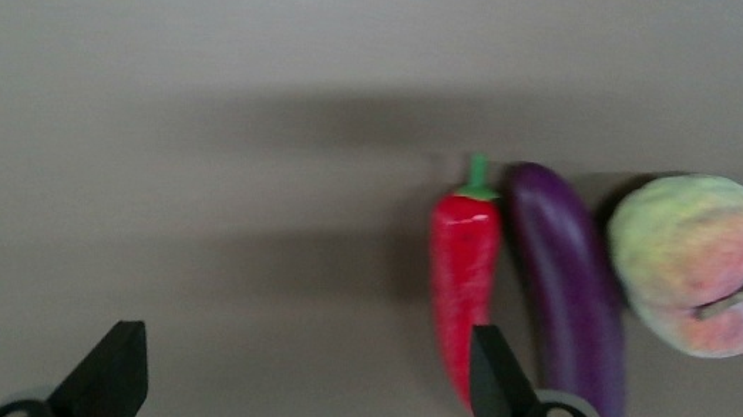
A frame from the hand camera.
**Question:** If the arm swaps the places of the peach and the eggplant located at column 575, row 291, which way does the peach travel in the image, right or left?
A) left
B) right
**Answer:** A

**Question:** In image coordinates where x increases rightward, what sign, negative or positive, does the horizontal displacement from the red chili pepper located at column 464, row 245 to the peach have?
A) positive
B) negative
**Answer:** A

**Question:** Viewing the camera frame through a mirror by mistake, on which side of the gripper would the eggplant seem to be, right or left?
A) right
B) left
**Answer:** B

